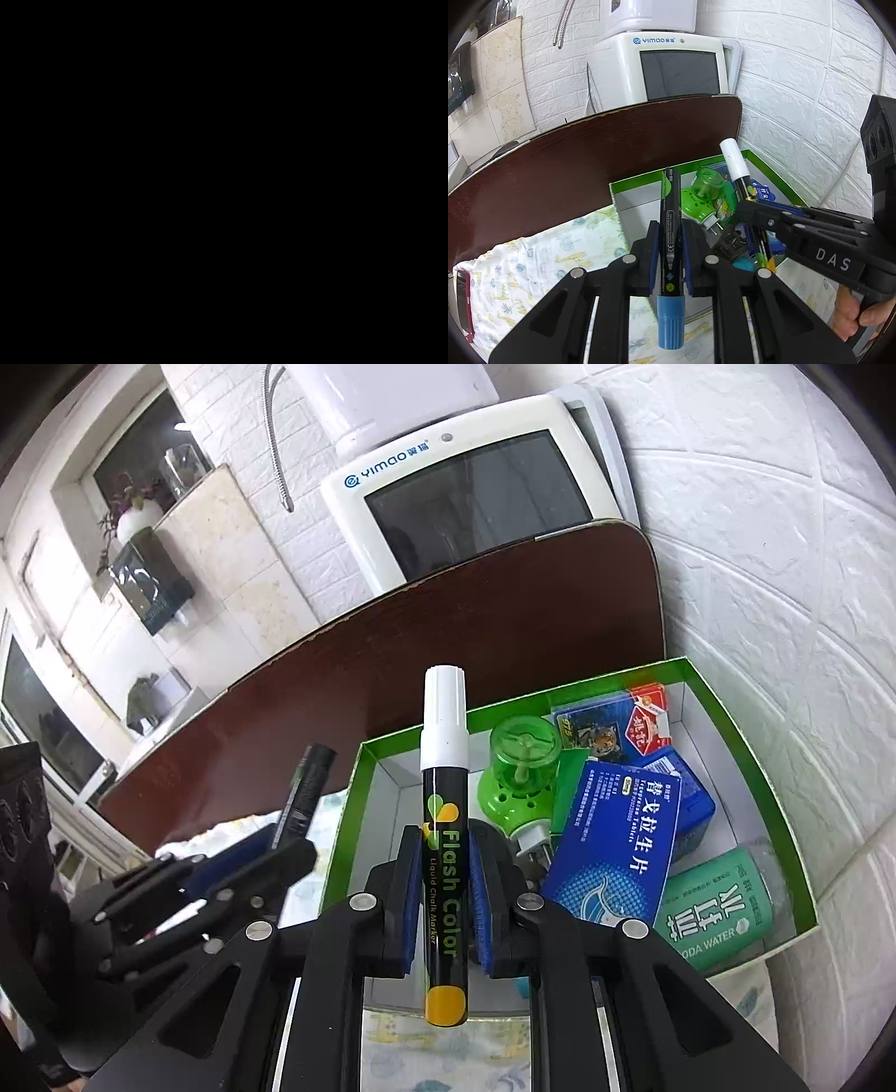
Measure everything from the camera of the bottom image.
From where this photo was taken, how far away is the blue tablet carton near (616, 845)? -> Close to 5.6 in.
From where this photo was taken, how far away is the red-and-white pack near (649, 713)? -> Close to 8.6 in.
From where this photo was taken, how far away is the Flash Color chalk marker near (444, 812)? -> Close to 4.5 in.
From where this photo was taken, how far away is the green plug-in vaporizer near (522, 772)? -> Close to 7.9 in.
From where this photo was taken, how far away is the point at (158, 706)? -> Close to 31.1 in.
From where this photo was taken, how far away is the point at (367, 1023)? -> Close to 7.4 in.
